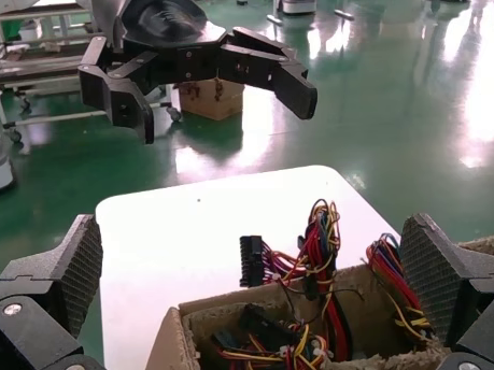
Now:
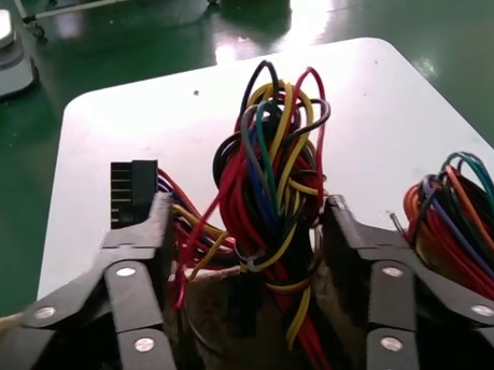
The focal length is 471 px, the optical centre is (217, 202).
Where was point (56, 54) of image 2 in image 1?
[30, 157]
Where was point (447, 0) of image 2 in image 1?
[370, 130]
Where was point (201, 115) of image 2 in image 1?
[205, 216]
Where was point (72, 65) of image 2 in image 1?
[48, 168]
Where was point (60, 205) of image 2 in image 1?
[108, 278]
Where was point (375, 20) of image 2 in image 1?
[312, 143]
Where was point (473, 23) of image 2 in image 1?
[391, 149]
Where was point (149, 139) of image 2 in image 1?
[168, 232]
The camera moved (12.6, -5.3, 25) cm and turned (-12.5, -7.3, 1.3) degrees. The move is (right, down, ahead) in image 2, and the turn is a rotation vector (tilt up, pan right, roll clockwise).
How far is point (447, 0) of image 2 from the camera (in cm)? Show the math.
Match in image 1: (370, 130)
Lens distortion: small
Corrected for the turn = (370, 130) rotated by (12.5, 7.3, -1.3) degrees = (449, 7)
Disparity in y = 7 - 0 = 7 px, too small to triangulate
Depth ~ 241.1 cm
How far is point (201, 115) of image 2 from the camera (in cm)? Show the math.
Match in image 1: (205, 216)
Lens distortion: small
Corrected for the turn = (205, 216) rotated by (12.5, 7.3, -1.3) degrees = (265, 111)
Disparity in x = 265 - 201 = 64 px
Pixels from centre = 265 - 217 = 48 px
Depth = (focal length * move right - pixels from centre * move ahead) / disparity = (471 * 12.6 - 48 * 25) / 64 = (5934.6 - 1200) / 64 = 4734.6 / 64 = 74.0 cm
